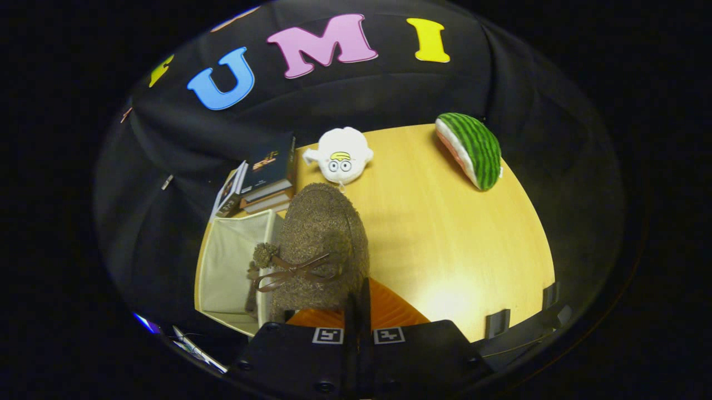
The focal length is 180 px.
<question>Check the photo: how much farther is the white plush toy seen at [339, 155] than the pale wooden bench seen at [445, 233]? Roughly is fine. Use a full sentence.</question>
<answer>The depth of the white plush toy seen at [339, 155] exceeds that of the pale wooden bench seen at [445, 233] by 8cm.</answer>
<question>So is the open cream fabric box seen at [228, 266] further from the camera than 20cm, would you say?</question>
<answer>yes</answer>
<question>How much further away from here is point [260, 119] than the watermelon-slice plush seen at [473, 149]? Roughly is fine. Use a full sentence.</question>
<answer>The front-to-back separation from the watermelon-slice plush seen at [473, 149] back to point [260, 119] is 24cm.</answer>
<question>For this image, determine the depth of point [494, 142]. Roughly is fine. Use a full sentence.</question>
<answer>The photo places point [494, 142] at a depth of 34cm.</answer>
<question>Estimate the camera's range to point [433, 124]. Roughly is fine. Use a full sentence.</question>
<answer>Point [433, 124] is at a depth of 62cm.</answer>
